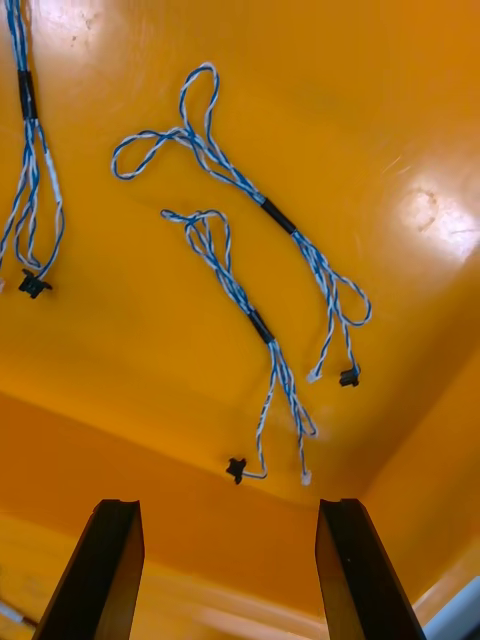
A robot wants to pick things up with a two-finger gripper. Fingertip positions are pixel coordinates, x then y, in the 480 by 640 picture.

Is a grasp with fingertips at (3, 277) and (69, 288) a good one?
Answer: No

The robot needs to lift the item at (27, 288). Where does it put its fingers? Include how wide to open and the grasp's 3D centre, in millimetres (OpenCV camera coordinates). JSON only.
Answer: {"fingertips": [[21, 307], [52, 257]], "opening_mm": 32, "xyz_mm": [-95, -18, 193]}

